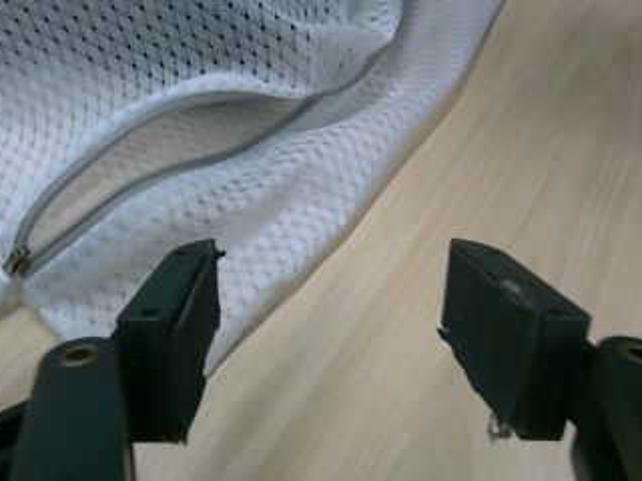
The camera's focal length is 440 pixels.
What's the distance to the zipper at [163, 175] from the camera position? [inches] 7.3 inches
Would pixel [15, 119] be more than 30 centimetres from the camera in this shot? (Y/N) N
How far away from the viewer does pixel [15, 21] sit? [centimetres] 18.4 centimetres
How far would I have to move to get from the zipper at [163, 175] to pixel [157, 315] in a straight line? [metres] 0.130 metres
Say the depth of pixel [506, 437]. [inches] 6.1 inches
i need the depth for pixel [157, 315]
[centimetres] 6.9 centimetres
